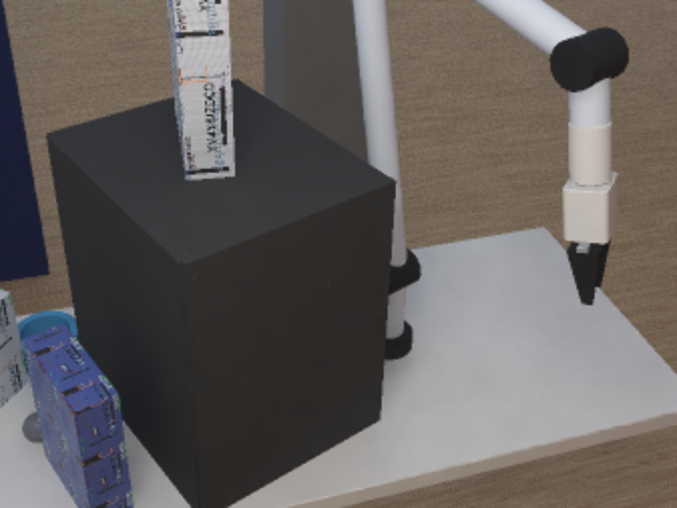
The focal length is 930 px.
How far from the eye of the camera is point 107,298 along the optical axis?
124.3cm

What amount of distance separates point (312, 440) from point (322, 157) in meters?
0.396

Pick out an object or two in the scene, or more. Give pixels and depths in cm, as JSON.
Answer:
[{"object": "box", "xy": [79, 426], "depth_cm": 110.9}]

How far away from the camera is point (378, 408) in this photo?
53.98 inches

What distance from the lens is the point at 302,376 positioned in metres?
1.221

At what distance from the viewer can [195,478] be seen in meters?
1.198

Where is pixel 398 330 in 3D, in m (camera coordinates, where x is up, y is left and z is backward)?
(-0.119, -0.095, -1.481)

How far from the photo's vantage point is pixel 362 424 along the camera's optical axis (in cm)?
136.5

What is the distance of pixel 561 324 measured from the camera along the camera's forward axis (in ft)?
5.177

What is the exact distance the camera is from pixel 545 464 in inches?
91.82

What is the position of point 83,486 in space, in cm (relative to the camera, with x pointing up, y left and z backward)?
(-28.7, 31.6, -117.9)

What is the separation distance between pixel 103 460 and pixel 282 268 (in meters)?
0.330

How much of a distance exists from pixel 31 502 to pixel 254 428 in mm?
317

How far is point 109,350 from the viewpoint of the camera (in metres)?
1.315
